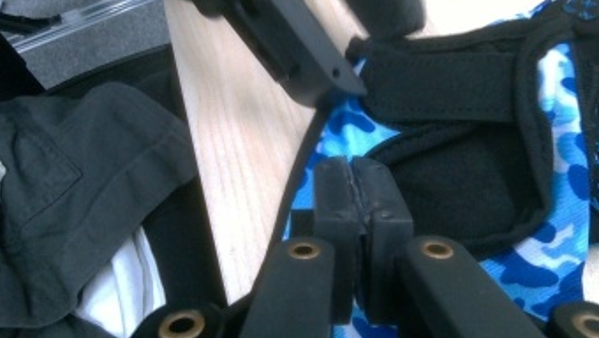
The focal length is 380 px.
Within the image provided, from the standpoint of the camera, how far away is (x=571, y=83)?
9.7 cm

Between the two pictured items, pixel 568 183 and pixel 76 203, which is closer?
pixel 568 183

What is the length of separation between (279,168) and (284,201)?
14 mm

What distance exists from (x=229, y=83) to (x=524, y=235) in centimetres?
12.2

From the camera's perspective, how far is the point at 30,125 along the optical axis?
270 millimetres

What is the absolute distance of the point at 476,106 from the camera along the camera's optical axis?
0.353ft

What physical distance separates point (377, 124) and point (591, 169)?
6.4 cm

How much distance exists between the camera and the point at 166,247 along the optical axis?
22.0 centimetres

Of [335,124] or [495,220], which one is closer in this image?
[495,220]

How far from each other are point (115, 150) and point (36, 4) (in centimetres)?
126.4

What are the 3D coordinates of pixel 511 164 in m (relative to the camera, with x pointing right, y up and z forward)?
(0.061, 0.001, 0.107)

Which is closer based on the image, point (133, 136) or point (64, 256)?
point (64, 256)

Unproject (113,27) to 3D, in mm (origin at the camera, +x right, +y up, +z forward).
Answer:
(-533, 408, 1103)

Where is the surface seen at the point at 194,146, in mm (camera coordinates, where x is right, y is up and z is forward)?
(-41, 9, 153)

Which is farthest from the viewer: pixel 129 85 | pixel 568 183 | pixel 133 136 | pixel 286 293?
pixel 129 85

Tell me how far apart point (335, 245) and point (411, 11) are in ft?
0.299

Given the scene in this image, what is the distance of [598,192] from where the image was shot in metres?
0.110

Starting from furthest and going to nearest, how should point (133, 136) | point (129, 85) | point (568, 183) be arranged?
1. point (129, 85)
2. point (133, 136)
3. point (568, 183)

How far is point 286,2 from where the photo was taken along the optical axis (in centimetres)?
10.0

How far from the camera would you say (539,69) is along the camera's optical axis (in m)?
0.100

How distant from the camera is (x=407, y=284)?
0.210 ft

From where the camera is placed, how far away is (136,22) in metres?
1.092
